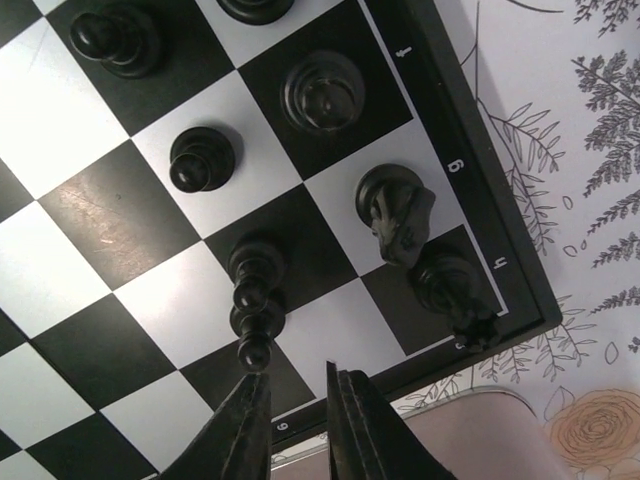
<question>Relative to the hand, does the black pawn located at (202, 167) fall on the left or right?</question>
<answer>left</answer>
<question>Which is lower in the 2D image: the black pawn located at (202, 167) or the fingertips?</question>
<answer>The fingertips.</answer>
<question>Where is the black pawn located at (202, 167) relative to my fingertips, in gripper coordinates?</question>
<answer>0.022 metres to the left, then 0.048 metres up, then 0.015 metres forward.</answer>
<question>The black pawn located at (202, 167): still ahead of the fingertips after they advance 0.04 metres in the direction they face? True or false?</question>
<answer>False.</answer>
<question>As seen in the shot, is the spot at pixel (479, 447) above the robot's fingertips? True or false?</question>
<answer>False.</answer>
